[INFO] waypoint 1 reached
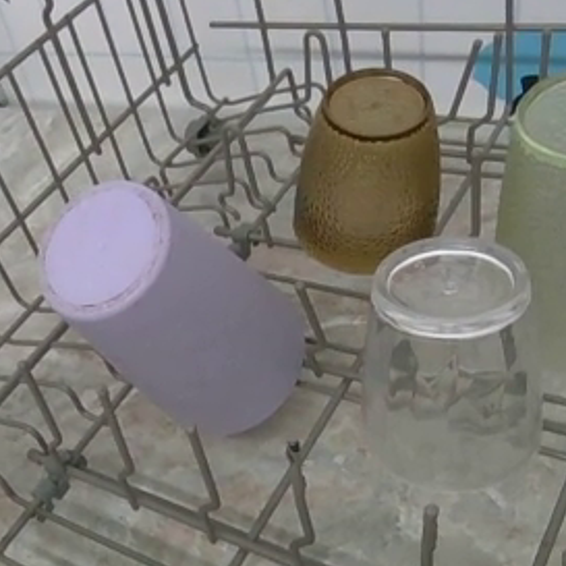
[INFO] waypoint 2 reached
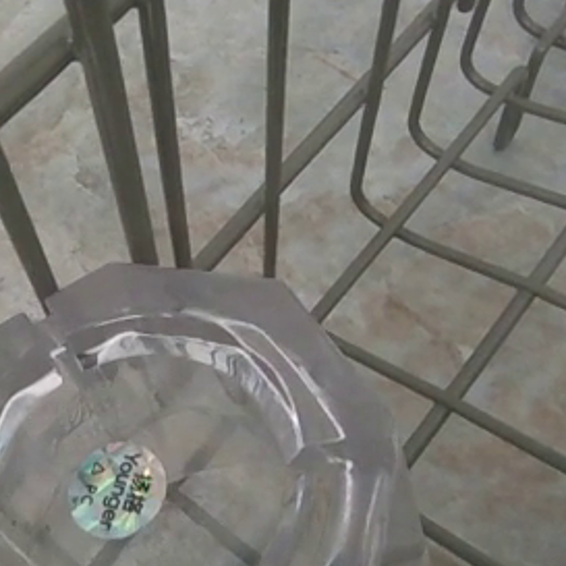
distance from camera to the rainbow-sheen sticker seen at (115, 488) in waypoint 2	4.1 in.
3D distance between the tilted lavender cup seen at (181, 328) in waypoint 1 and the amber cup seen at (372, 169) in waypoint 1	4.7 in.
